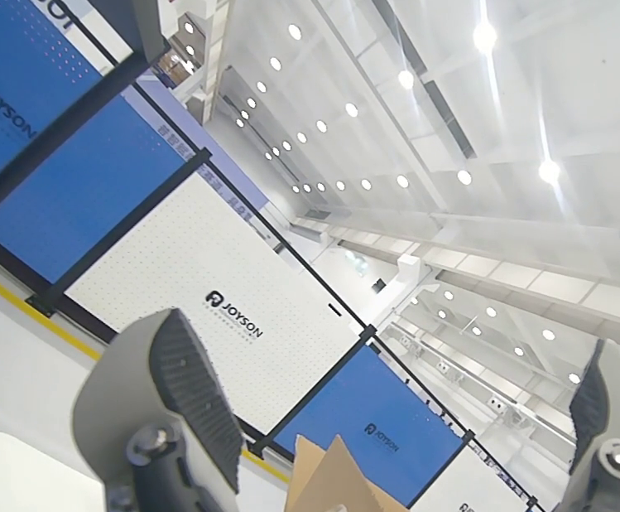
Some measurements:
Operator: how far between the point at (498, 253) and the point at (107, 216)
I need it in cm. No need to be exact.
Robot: about 1089 centimetres
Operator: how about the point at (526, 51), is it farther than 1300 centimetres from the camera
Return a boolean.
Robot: false
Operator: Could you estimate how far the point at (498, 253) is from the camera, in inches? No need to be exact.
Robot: about 434 inches
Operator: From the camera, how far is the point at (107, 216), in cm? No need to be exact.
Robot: about 231 centimetres
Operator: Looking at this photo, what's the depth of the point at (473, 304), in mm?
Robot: about 11652 millimetres
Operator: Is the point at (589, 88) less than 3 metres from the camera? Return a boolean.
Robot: false
